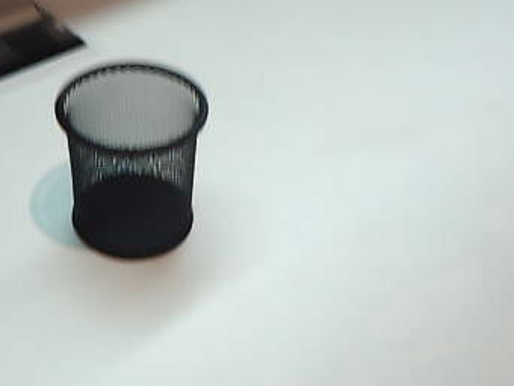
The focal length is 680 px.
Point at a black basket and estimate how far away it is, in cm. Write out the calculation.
Location: (132, 120)
Edge pixels: (131, 64), (131, 256)
Apparent size = 256 - 64 = 192 px
Actual size ≈ 12.3 cm
Distance from the camera = focal length * actual size / apparent size = 680 * 12.3 / 192 = 43.6 cm
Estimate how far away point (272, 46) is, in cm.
63.0
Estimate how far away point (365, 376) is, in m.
0.39
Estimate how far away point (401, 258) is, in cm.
45.6
